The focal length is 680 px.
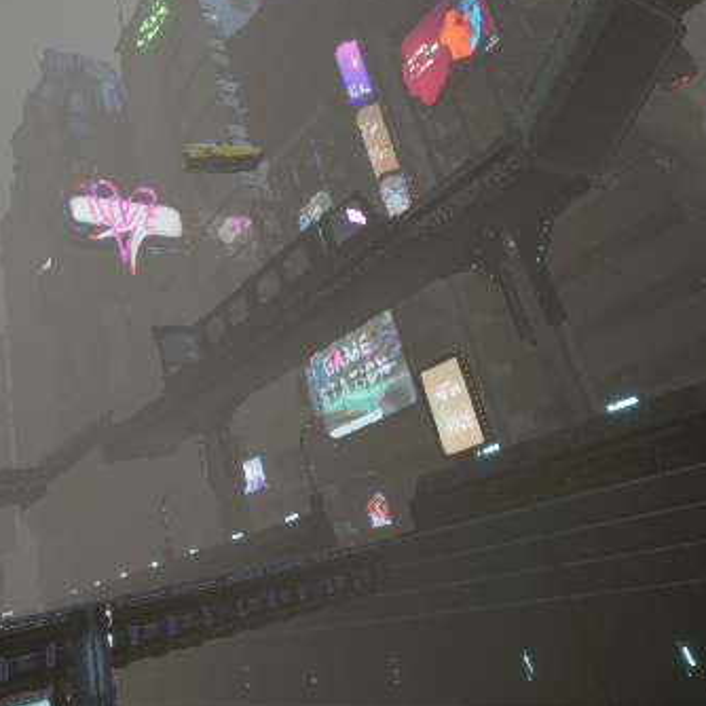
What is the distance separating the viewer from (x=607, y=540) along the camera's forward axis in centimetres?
2265

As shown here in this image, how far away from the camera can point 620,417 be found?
2308 cm

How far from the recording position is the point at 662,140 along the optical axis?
33764 mm

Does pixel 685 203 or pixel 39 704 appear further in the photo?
pixel 685 203

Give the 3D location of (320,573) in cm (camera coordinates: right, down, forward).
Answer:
(-146, 831, 2717)

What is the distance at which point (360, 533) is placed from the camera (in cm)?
4669

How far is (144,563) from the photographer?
79681 millimetres

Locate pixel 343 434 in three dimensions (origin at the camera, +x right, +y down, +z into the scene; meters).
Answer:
(-0.95, 5.30, 47.35)

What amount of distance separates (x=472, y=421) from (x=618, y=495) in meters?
18.2

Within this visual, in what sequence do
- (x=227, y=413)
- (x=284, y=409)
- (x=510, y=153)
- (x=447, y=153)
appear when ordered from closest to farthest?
(x=510, y=153)
(x=447, y=153)
(x=227, y=413)
(x=284, y=409)

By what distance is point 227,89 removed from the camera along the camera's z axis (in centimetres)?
6904

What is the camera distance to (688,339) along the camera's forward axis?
106 ft

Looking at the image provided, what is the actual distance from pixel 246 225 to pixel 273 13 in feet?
66.6

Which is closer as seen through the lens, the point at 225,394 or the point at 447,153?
the point at 447,153

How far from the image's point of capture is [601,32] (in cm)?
2321

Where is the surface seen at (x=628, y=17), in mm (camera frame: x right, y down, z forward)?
(9377, -11640, 23526)

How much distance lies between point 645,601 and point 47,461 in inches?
1502

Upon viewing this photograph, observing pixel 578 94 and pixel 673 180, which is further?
pixel 673 180

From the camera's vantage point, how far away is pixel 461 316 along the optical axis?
40.8 metres

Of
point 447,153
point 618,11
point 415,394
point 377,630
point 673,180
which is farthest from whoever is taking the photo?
point 415,394

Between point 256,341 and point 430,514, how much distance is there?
14.5 metres

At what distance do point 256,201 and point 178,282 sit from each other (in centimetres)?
2562

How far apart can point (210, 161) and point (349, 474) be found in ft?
77.2
